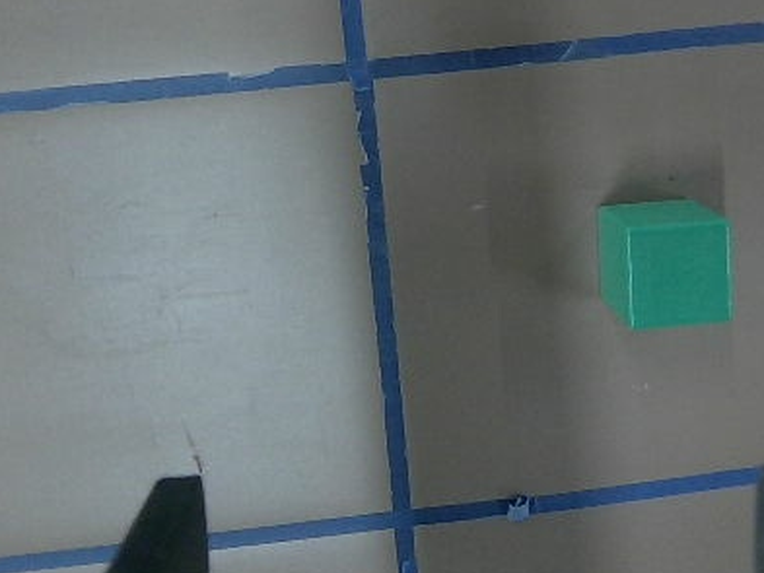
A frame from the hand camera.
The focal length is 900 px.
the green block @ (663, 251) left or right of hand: right
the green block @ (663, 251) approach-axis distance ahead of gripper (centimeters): 25
